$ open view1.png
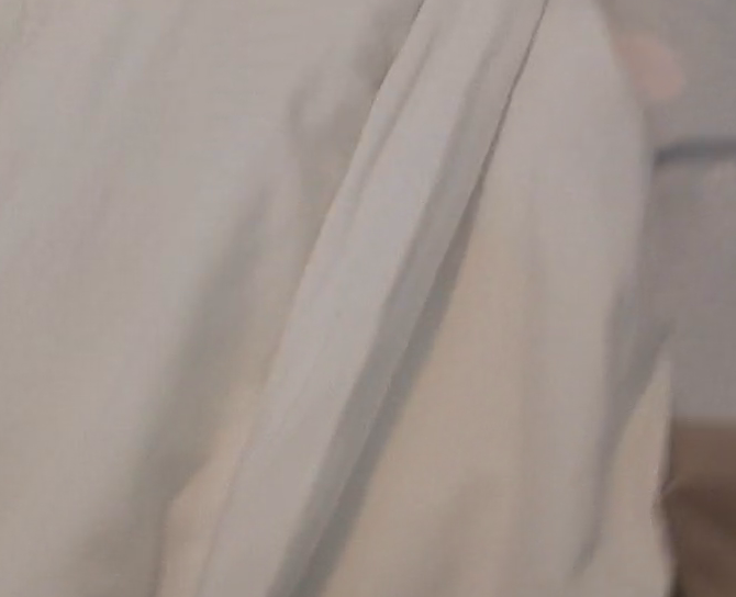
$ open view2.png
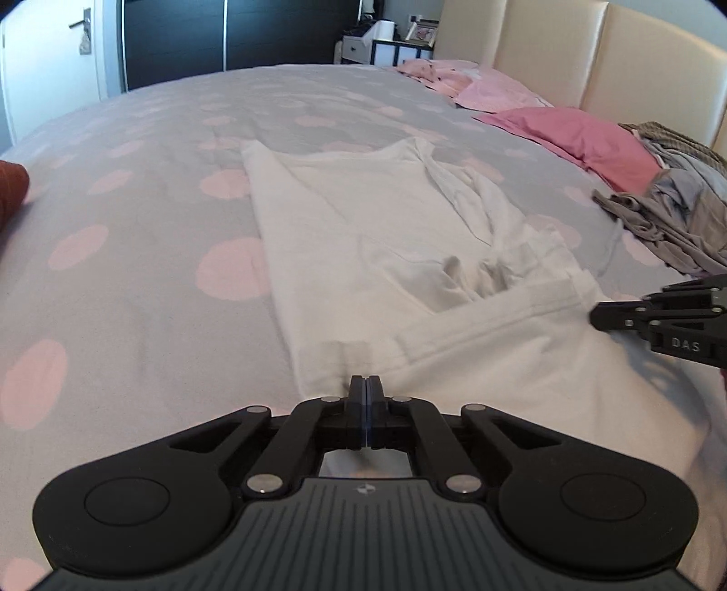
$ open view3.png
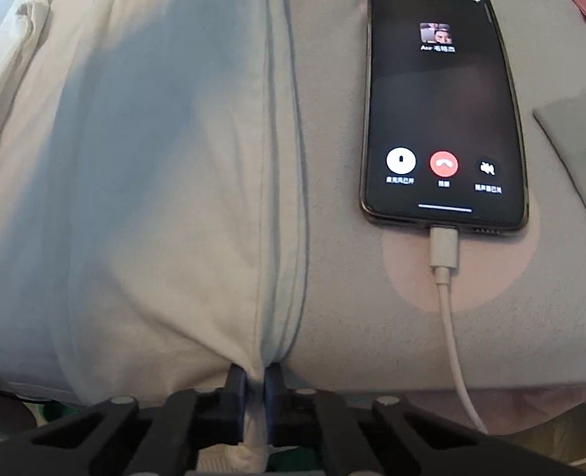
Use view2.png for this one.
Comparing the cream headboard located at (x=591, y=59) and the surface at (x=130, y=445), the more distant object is the cream headboard located at (x=591, y=59).
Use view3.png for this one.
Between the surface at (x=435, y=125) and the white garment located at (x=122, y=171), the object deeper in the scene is the white garment located at (x=122, y=171).
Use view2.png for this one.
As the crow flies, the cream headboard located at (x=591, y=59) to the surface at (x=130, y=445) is 53.7 inches.
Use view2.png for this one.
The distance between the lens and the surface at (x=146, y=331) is 7.5 inches.
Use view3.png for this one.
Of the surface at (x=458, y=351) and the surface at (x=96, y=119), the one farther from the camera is the surface at (x=96, y=119).
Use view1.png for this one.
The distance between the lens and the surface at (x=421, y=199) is 11.6 inches.
